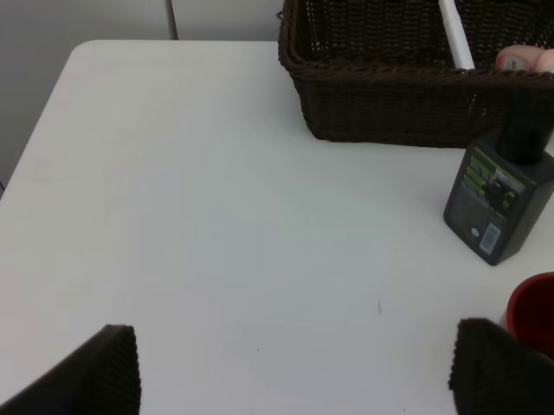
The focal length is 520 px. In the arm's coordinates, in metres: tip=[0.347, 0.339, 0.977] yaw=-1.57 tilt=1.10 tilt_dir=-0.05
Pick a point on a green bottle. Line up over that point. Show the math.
Green bottle: at (500, 194)
Going straight down, the gripper lands: below the image
Gap right in the image ≈ 0.174 m
Gap up in the image ≈ 0.199 m
Image right, in the arm's axes = (cos(yaw), sin(yaw)) = (cos(-1.57), sin(-1.57)) = (0.001, -1.000)
Image up, in the arm's axes = (-sin(yaw), cos(yaw)) = (1.000, 0.001)
Move = gap right × image right + gap up × image up = 0.174 × (0.001, -1.000) + 0.199 × (1.000, 0.001) = (0.199, -0.174) m
Target = tip + move = (0.347, 0.339) + (0.199, -0.174) = (0.546, 0.165) m
Length of the move = √(0.199² + (-0.174)²) = 0.264 m
Lined up before moving (within 0.02 m)? 0.264 ≥ 0.02, so no
